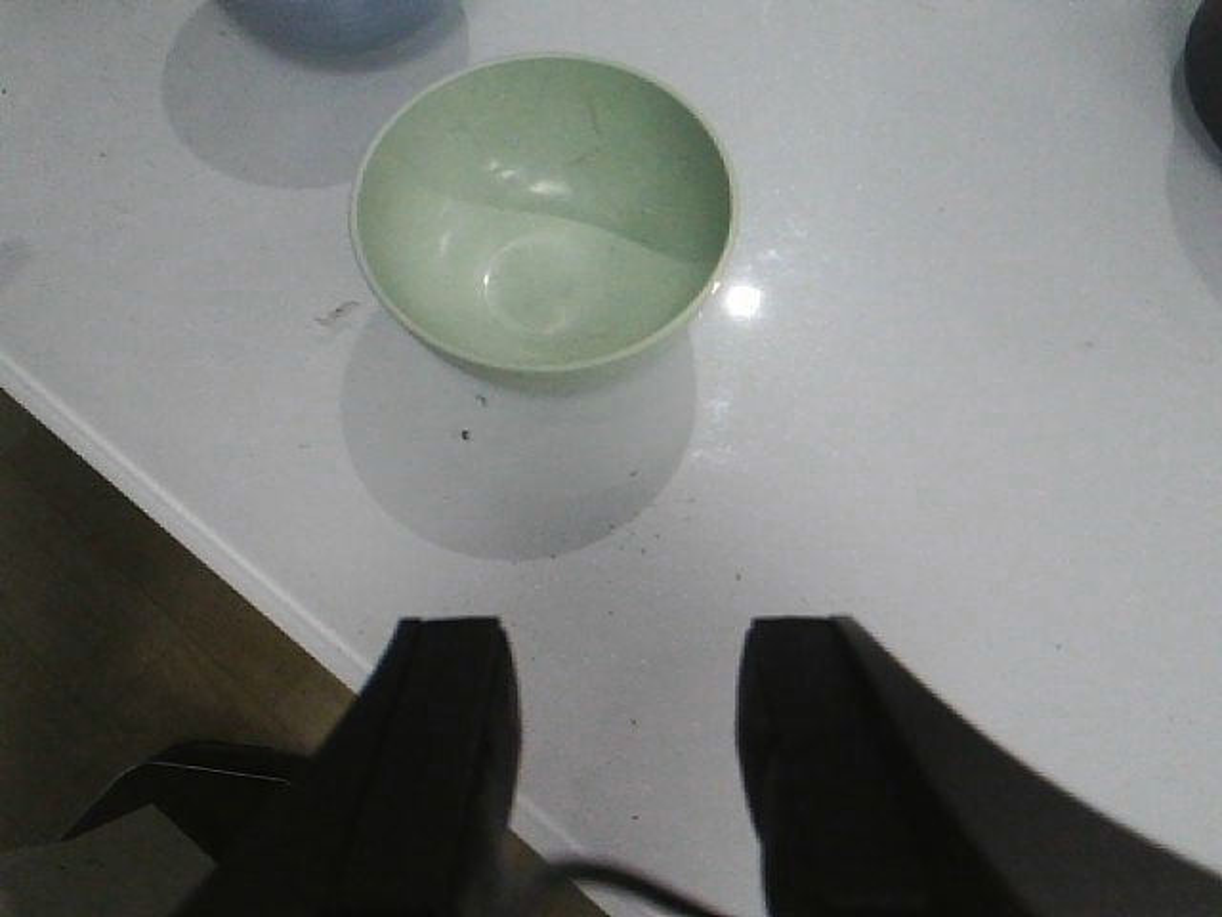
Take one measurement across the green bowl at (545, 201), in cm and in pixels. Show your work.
Actual span ≈ 12.9 cm
Opposite edges: (352, 230), (732, 199)
Apparent span = √((732 − 352)² + (230 − 199)²) = 381 px
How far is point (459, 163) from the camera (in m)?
0.36
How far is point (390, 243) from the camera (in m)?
0.34
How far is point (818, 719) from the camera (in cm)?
9.4
